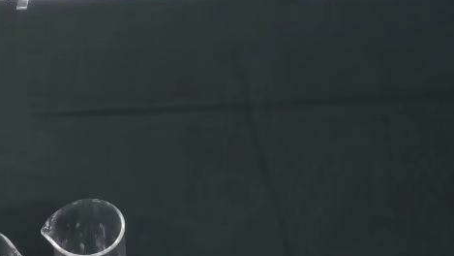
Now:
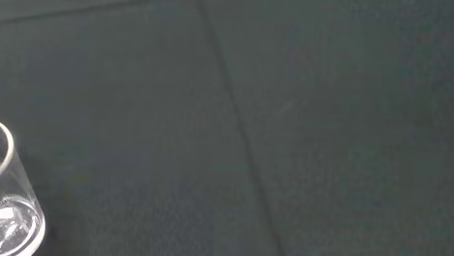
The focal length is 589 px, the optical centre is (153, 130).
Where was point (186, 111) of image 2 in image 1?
[238, 204]
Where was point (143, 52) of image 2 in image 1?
[202, 151]
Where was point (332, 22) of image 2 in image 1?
[355, 144]
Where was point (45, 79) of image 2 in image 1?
[123, 164]
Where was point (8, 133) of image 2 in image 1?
[120, 214]
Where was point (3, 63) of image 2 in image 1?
[88, 147]
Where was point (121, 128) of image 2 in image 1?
[186, 213]
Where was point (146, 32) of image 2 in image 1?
[205, 134]
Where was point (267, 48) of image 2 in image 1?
[303, 160]
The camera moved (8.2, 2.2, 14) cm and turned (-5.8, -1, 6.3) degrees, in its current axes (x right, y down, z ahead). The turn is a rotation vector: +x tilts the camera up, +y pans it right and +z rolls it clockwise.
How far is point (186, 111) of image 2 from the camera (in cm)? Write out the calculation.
Match in image 1: (238, 204)
Lens distortion: small
Without the rotation = (238, 204) rotated by (5.8, 1, -6.3) degrees = (252, 134)
Parallax in x = 252 − 186 = 66 px
Pixels from centre = 252 − 153 = 99 px
Depth = (focal length × move right − pixels from centre × move ahead) / parallax = (589 × 8.2 − 99 × 14) / 66 = (4829.8 − 1386) / 66 = 3443.8 / 66 = 52.2 cm
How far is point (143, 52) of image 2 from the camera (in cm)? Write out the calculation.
Match in image 1: (202, 151)
Lens distortion: small
Without the rotation = (202, 151) rotated by (5.8, 1, -6.3) degrees = (211, 85)
Parallax in x = 211 − 143 = 68 px
Pixels from centre = 211 − 153 = 58 px
Depth = (focal length × move right − pixels from centre × move ahead) / parallax = (589 × 8.2 − 58 × 14) / 68 = (4829.8 − 812) / 68 = 4017.8 / 68 = 59.1 cm
